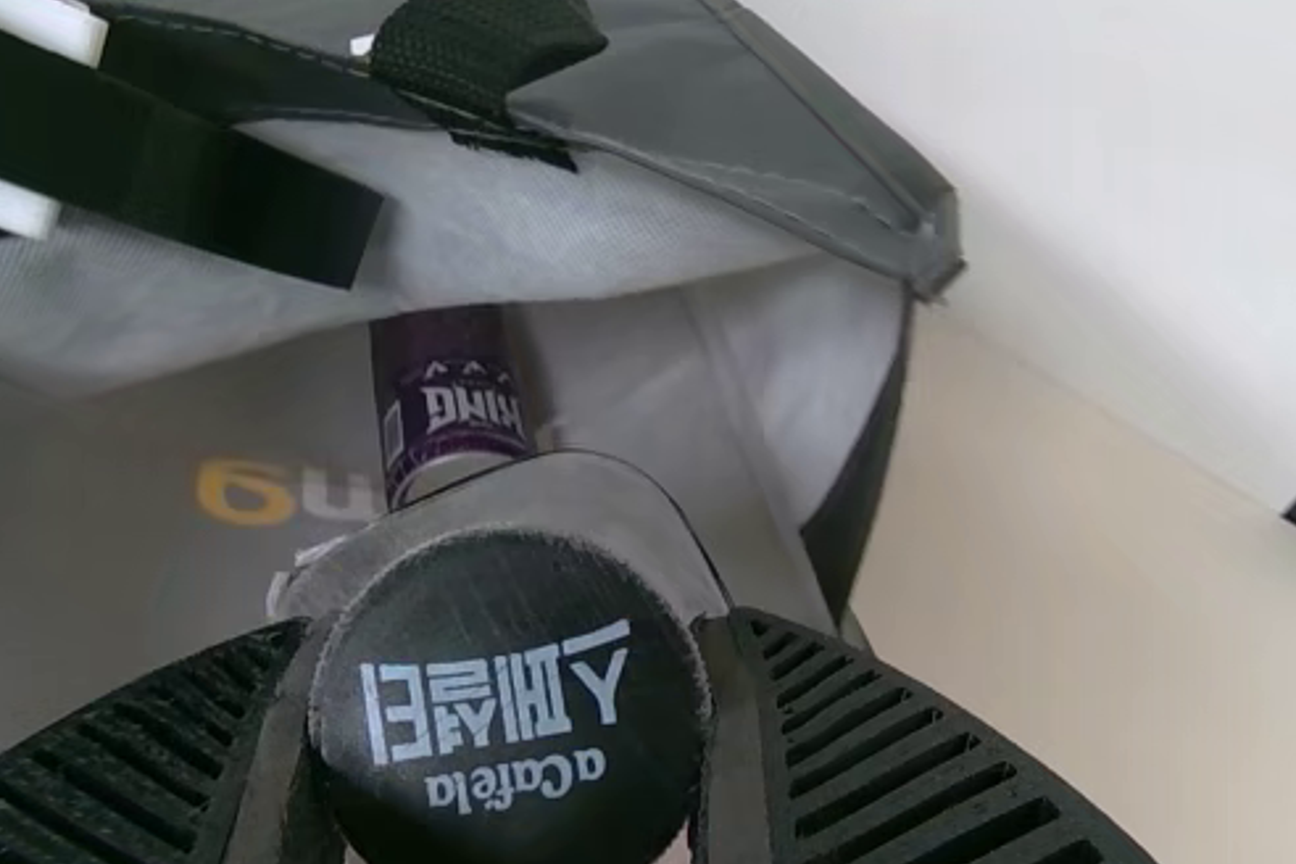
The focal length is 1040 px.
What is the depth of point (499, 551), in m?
0.09
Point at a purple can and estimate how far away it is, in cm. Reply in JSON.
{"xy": [451, 420], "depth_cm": 35.9}
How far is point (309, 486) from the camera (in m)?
0.40
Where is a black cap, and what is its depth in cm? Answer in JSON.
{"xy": [509, 691], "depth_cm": 9.4}
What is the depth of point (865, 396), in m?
0.20
